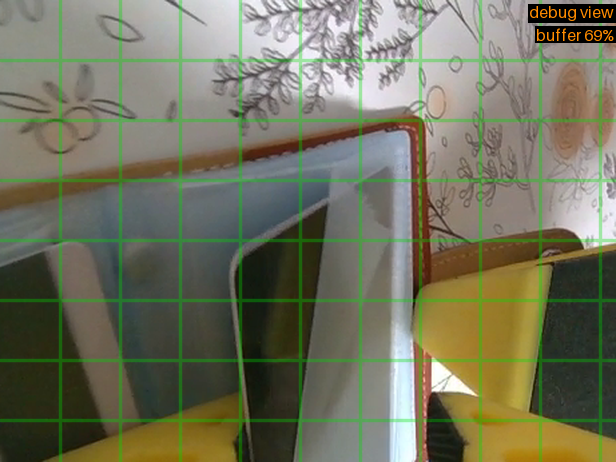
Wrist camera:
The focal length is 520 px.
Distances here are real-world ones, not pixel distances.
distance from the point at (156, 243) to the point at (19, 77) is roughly 3 cm
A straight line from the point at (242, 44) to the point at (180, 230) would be 4 cm long.
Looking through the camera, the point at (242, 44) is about 10 cm away.
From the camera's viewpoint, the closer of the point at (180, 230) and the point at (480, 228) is the point at (180, 230).
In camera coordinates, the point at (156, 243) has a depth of 9 cm.
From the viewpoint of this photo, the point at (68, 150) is 8 cm away.
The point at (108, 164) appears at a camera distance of 8 cm.
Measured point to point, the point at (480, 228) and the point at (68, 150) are 13 cm apart.
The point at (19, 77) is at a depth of 7 cm.
